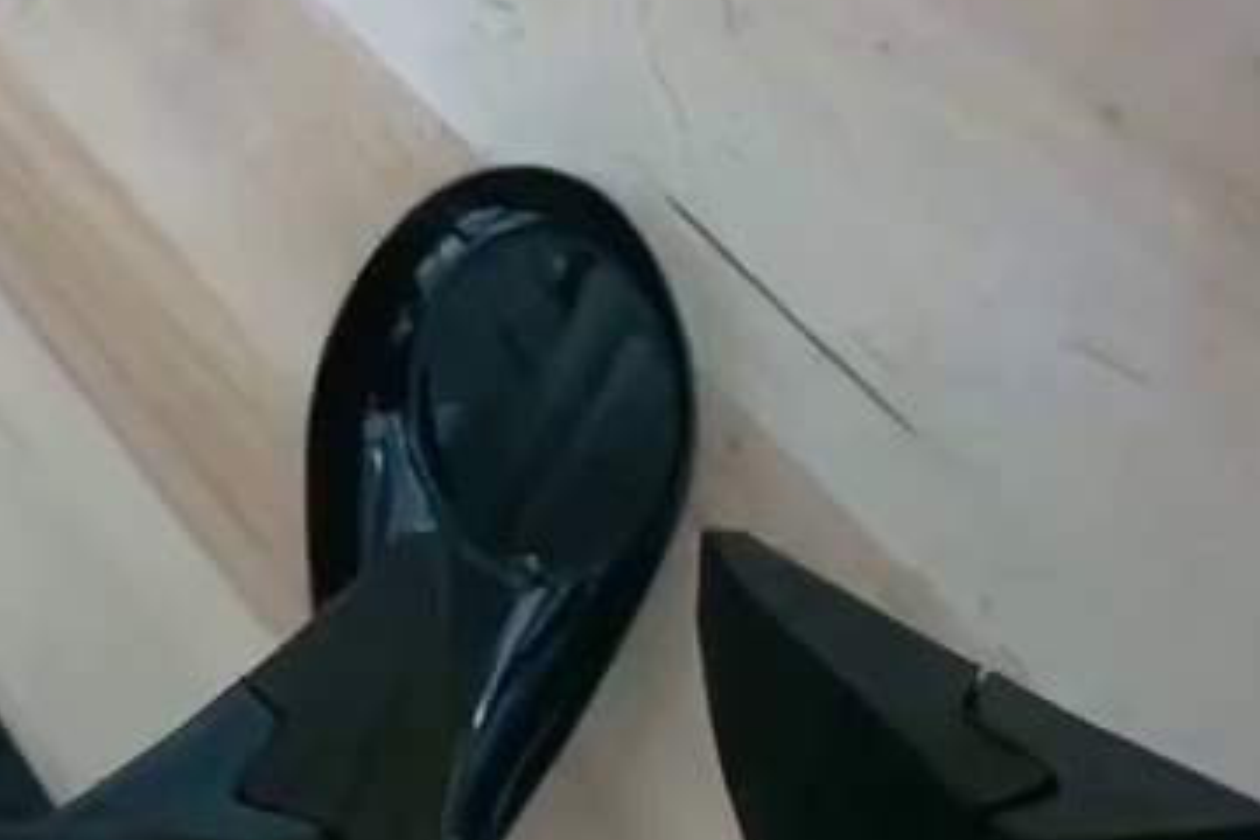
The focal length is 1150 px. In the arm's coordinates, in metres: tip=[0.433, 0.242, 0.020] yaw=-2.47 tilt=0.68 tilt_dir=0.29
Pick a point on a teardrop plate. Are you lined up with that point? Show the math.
Teardrop plate: pixel (516, 425)
Where the gripper would land if lowered straight down: (677, 557)
Error right in the picture ≈ -0.019 m
Error up in the picture ≈ 0.013 m
Picture right, in the arm's axes = (cos(yaw), sin(yaw)) = (cos(-2.47), sin(-2.47)) = (-0.783, -0.622)
Picture up, in the arm's axes = (-sin(yaw), cos(yaw)) = (0.622, -0.783)
Move = error right × picture right + error up × picture up = -0.019 × (-0.783, -0.622) + 0.013 × (0.622, -0.783) = (0.023, 0.002) m
New position = tip + move = (0.433, 0.242) + (0.023, 0.002) = (0.456, 0.244) m
Distance to move = √(0.023² + 0.002²) = 0.023 m
Lined up (within 0.02 m)? 0.023 ≥ 0.02, so no
